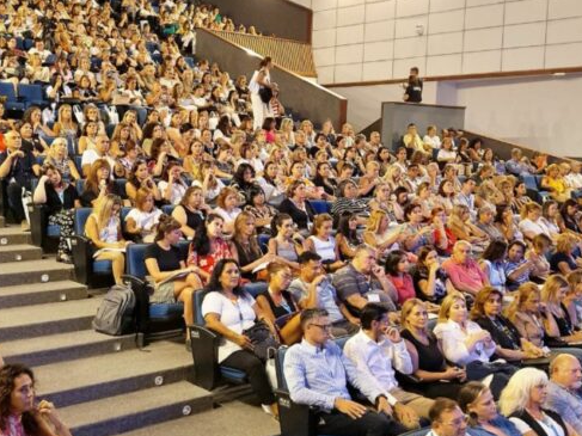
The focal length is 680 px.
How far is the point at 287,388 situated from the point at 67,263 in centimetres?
241

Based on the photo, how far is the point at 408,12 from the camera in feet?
43.3

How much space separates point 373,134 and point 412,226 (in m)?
3.87

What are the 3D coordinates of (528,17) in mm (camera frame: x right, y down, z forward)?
(3905, -3310, 11597)

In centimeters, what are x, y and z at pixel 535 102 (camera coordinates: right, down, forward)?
(412, -196, 1188)

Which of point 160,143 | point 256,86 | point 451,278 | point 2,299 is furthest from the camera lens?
point 256,86

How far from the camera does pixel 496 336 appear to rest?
4.53 m

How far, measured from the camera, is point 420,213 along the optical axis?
6.29 meters

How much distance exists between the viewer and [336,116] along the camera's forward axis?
11.6 m

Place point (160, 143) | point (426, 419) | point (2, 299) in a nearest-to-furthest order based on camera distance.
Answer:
point (426, 419)
point (2, 299)
point (160, 143)

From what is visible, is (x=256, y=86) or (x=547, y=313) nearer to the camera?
(x=547, y=313)

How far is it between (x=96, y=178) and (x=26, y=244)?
77 centimetres

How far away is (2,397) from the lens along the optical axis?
2.50m

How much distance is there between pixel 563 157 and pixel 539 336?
24.2 ft

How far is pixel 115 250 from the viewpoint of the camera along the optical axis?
4.81 meters

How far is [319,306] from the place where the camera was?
4.47 m

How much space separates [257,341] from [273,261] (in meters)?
0.98

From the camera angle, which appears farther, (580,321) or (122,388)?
(580,321)

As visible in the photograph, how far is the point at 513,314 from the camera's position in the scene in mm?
4790

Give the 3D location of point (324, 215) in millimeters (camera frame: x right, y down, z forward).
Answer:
(265, -19, 5519)

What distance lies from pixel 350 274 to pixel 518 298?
118 cm

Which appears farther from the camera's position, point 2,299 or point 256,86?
point 256,86

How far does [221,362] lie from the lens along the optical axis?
388 cm
